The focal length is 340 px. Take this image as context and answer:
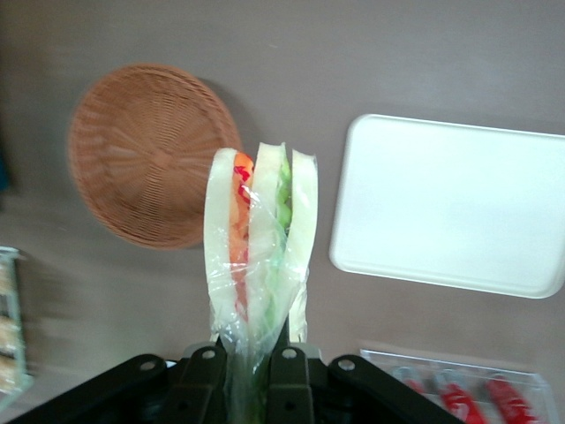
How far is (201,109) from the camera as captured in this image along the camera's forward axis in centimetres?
54.8

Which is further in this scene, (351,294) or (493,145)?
(351,294)

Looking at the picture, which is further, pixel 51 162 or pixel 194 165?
pixel 51 162

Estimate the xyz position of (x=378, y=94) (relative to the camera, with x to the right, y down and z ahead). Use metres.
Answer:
(0.145, -0.189, 0.531)

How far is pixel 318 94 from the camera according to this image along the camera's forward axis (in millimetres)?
541

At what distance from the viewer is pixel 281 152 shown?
17.0 centimetres

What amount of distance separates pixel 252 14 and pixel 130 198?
0.367m

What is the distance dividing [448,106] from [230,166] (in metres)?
0.477

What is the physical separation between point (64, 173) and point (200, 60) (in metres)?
0.329

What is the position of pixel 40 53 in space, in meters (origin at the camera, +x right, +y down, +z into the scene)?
(-0.414, -0.276, 0.577)

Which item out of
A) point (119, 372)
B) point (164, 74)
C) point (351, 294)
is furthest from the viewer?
point (351, 294)

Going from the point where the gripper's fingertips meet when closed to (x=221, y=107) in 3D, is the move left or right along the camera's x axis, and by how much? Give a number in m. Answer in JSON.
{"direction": "left", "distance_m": 0.082}

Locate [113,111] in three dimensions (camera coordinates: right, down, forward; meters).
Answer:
(-0.284, -0.174, 0.565)

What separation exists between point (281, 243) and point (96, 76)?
587 mm

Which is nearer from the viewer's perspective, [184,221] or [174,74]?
[174,74]

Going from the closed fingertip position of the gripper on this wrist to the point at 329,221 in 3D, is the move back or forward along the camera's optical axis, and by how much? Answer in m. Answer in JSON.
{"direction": "forward", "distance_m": 0.425}

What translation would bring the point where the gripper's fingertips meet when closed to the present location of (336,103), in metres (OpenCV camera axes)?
(0.094, -0.231, 0.378)

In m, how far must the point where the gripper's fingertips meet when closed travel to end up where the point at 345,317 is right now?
0.500

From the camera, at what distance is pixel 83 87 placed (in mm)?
582

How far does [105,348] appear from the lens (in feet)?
2.330

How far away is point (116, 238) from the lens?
0.644 metres

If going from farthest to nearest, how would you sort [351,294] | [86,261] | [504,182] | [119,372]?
[86,261], [351,294], [504,182], [119,372]

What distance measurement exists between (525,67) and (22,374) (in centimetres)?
109.0

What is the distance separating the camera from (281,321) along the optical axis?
13.6cm

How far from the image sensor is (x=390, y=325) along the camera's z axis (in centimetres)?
62.2

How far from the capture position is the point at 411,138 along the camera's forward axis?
538 mm

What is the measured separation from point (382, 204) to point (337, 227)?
0.274 feet
